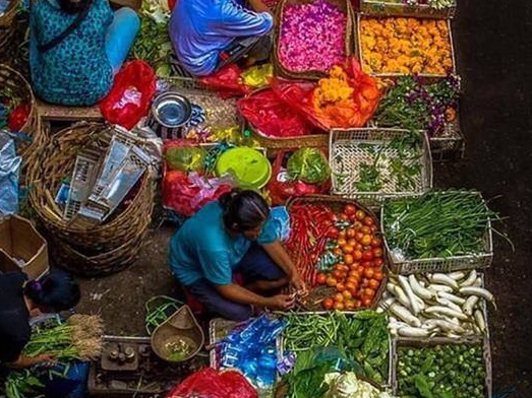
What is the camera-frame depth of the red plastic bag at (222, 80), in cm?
721.9
